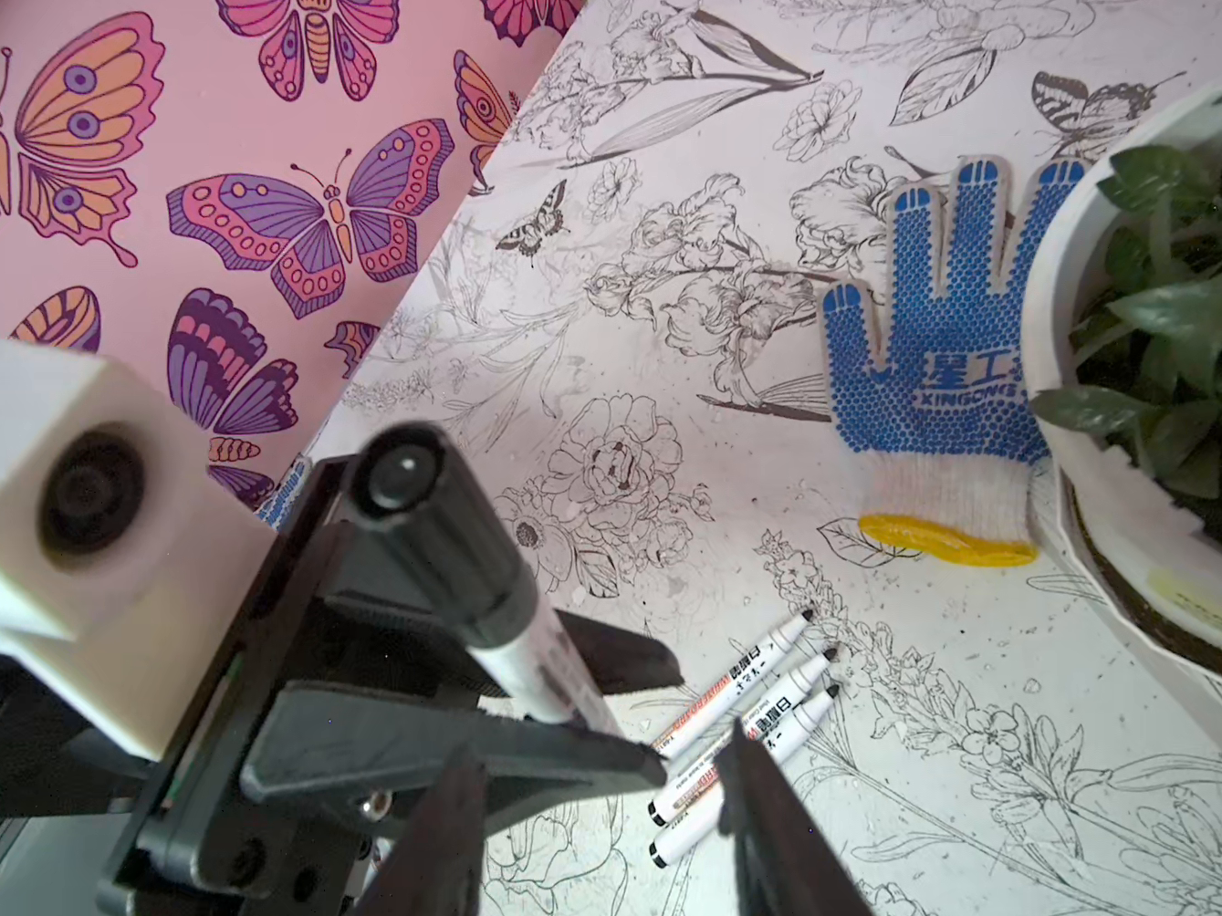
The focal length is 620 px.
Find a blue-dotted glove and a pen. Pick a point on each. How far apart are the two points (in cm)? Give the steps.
Blue-dotted glove: pixel (931, 412), depth: about 32.7 cm
Pen: pixel (773, 649), depth: about 32.1 cm
Offset in the image plane: about 14.3 cm
Depth offset = 32.7 - 32.1 = 0.6 cm
Total distance = sqrt(offset in the image plane^2 + depth offset^2) = sqrt(14.3^2 + 0.6^2) = 14.3 cm
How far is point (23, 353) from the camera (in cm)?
8.9
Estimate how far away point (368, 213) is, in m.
0.69
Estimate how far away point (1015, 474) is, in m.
0.29
